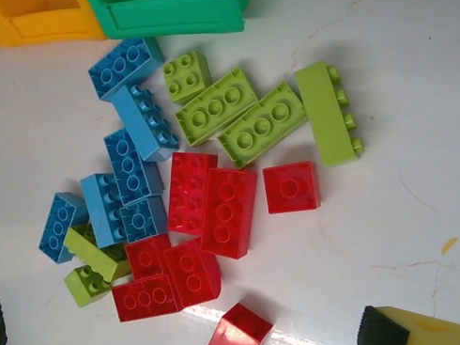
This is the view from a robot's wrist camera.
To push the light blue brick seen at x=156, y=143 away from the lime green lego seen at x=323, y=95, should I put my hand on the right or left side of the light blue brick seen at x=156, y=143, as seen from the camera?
right
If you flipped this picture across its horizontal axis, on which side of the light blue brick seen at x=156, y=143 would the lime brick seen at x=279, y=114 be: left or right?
right
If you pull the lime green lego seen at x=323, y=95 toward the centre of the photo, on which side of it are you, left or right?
left
